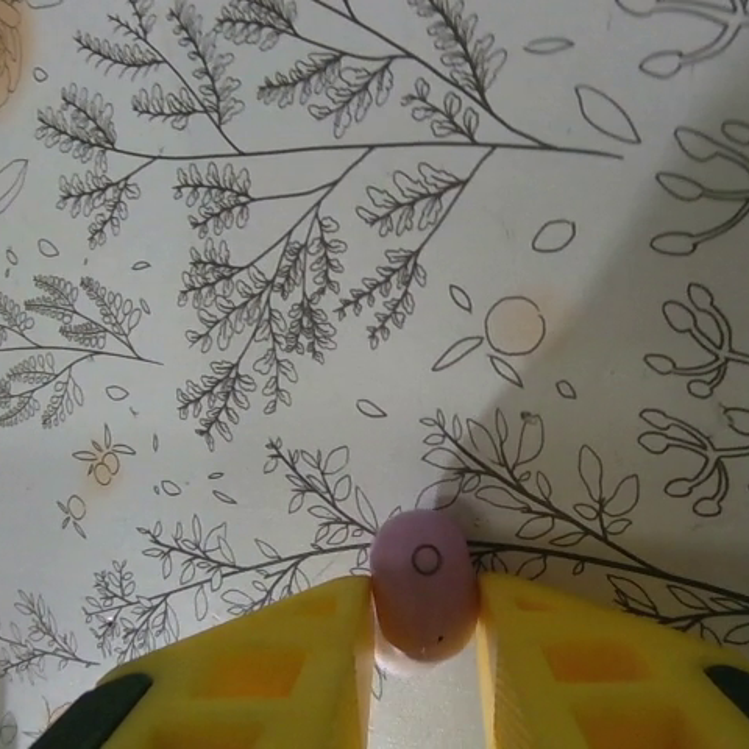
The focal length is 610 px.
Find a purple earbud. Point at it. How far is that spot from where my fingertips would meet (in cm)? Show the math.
Where the fingertips would meet: at (425, 606), depth ≈ 9.3 cm
Purple earbud: at (423, 581), depth ≈ 9.0 cm
Ahead = object depth - fingertip depth = 9.0 - 9.3 = -0.3 cm
Right of the fingertips ≈ 0.0 cm
Down from the fingertips ≈ -0.5 cm
Distance = √(ahead² + right² + down²) = √((-0.3)² + 0.0² + (-0.5)²) = 0.6 cm
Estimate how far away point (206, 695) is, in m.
0.062
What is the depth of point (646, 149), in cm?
8.0
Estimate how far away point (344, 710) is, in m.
0.064
